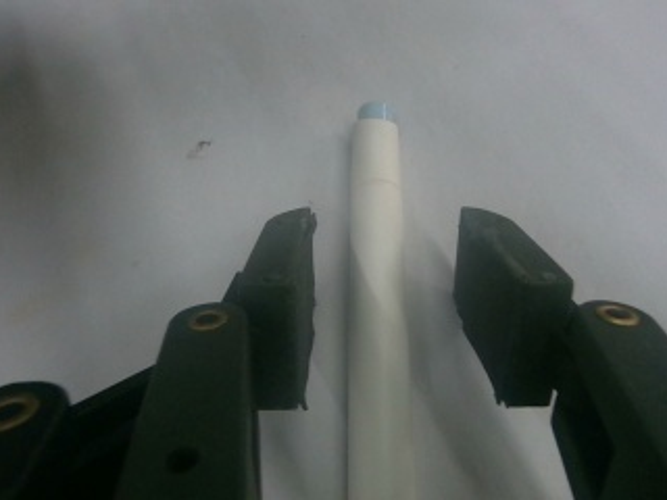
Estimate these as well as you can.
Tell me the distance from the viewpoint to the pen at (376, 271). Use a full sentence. The distance between the camera and the pen at (376, 271) comes out to 10.0 cm.
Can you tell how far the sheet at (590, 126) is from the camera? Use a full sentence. The range from the camera to the sheet at (590, 126) is 13.4 cm.
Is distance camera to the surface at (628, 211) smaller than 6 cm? No
